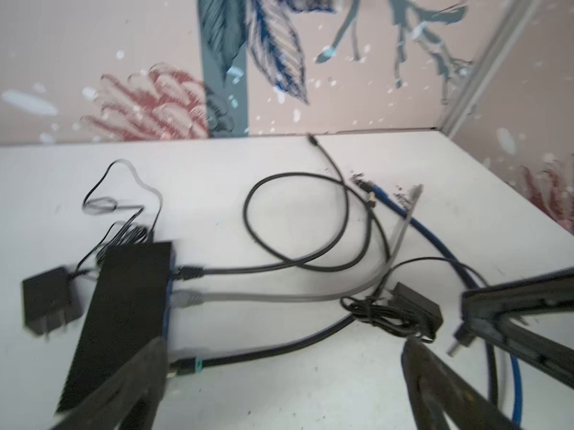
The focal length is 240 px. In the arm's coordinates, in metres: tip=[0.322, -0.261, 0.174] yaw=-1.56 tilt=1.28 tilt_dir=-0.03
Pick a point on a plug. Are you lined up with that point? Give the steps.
Plug: pixel (50, 299)
Going straight down, the gripper lands at: (252, 421)
Error right in the picture: about -0.194 m
Error up in the picture: about 0.077 m
Picture right, in the arm's axes = (cos(yaw), sin(yaw)) = (cos(-1.56), sin(-1.56)) = (0.011, -1.000)
Picture up, in the arm's axes = (-sin(yaw), cos(yaw)) = (1.000, 0.011)
Move = error right * picture right + error up * picture up = -0.194 * (0.011, -1.000) + 0.077 * (1.000, 0.011) = (0.075, 0.195) m
Target = tip + move = (0.322, -0.261) + (0.075, 0.195) = (0.397, -0.066) m
Length of the move = sqrt(0.075^2 + 0.195^2) = 0.209 m
Lined up (within 0.02 m)? 0.209 >= 0.02, so no
